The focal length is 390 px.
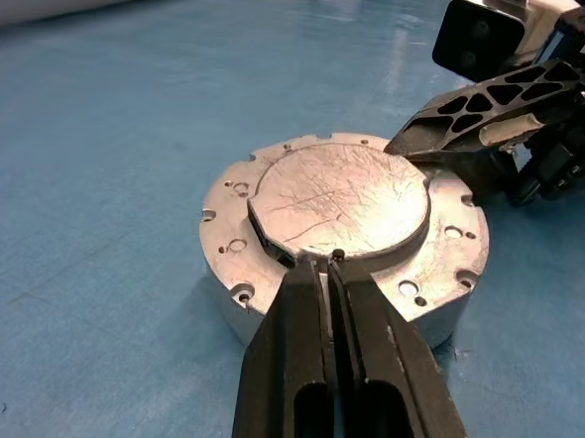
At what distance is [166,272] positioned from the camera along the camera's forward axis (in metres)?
0.148

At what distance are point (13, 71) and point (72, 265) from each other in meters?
0.262

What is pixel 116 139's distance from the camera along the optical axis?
0.741 feet

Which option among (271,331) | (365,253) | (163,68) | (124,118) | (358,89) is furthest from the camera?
(163,68)

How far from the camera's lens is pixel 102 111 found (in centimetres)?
25.5

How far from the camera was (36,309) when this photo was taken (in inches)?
5.27

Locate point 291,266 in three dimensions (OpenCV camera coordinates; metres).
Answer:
(0.000, 0.013, 0.110)

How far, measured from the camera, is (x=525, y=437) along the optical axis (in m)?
0.103

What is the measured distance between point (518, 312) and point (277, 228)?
90mm

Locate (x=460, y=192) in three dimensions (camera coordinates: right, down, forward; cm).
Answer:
(5.6, -0.9, 13.0)

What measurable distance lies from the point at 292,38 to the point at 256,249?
33.4 cm

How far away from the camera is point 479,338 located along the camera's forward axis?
12.7 centimetres

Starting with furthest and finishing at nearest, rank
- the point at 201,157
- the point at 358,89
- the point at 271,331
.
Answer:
the point at 358,89, the point at 201,157, the point at 271,331

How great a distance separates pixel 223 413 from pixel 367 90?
0.776 ft

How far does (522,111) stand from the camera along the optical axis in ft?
0.437

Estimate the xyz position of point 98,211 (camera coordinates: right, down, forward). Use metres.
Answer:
(-0.088, -0.003, 0.176)

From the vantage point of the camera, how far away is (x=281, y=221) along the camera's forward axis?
0.381 ft

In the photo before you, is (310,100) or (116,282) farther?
(310,100)

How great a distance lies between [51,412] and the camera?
0.107 meters

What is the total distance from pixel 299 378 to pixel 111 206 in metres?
0.149

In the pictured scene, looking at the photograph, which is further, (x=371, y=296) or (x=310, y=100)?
(x=310, y=100)

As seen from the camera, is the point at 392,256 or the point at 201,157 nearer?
the point at 392,256

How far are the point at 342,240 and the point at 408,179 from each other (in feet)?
0.115
